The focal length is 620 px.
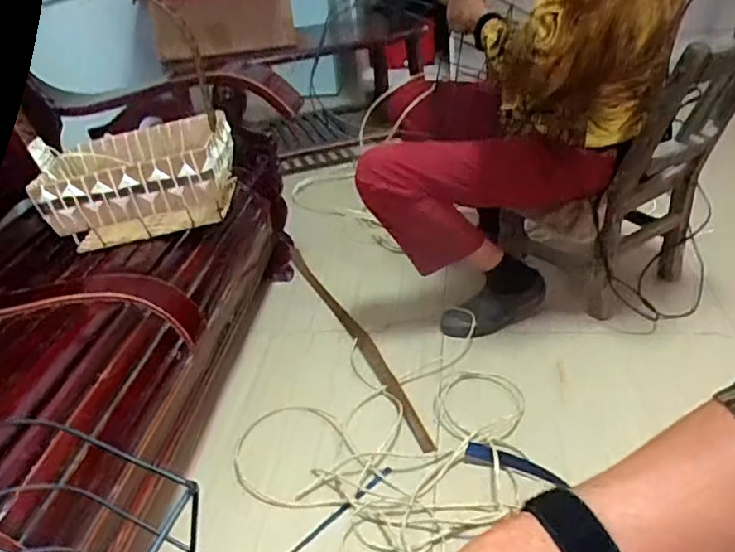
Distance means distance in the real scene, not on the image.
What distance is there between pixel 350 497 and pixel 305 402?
17.96 inches

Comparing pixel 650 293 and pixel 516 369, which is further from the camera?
pixel 650 293

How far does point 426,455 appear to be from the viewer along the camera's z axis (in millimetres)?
1082

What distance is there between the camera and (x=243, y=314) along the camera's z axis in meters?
1.502

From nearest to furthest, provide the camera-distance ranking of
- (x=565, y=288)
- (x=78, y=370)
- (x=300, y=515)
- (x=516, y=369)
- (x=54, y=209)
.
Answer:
(x=78, y=370) → (x=300, y=515) → (x=54, y=209) → (x=516, y=369) → (x=565, y=288)

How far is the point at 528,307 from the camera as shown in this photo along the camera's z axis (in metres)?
1.481

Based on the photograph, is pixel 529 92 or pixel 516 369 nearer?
pixel 529 92

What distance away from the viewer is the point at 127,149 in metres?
1.299

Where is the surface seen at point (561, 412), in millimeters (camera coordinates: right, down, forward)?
(381, 268, 1216)

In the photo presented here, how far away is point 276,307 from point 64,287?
1.814 feet

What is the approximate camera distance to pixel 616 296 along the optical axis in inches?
56.37

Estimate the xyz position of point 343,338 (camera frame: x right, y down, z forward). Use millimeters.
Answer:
(-56, 149, 1478)

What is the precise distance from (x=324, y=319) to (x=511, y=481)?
638 mm

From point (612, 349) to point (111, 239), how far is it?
104.7 centimetres

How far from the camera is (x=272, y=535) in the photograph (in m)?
0.987

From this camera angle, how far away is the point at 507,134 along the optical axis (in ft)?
4.219

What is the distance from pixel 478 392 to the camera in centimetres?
122.3

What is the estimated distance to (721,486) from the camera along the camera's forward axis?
0.259 m

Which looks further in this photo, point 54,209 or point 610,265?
point 610,265

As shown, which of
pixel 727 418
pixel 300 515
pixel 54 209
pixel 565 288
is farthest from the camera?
pixel 565 288

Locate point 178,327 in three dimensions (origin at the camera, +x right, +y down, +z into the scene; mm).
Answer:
(-321, 88, 1049)

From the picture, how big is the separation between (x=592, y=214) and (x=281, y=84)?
73.2 centimetres

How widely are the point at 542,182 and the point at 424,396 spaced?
48.7 cm
